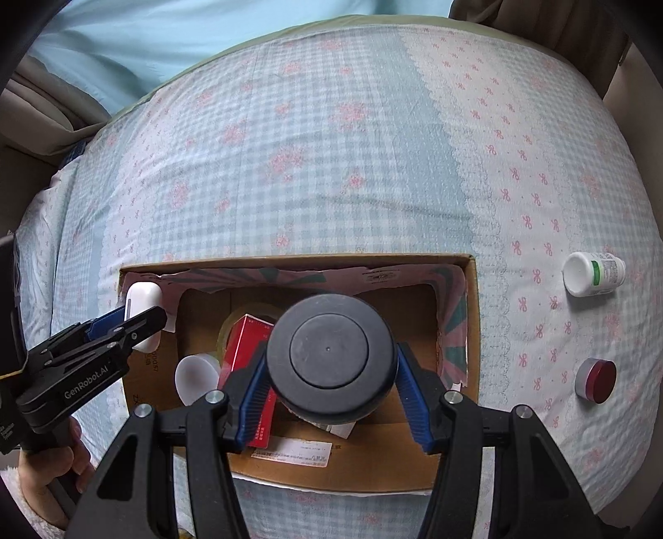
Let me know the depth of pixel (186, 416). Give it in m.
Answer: 0.063 m
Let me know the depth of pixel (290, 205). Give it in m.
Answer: 0.268 m
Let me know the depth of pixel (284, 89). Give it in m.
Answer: 0.295 m
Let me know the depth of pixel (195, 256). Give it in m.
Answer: 0.287 m
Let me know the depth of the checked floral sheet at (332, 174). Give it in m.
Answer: 0.262 m
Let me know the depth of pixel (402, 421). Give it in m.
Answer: 0.217 m
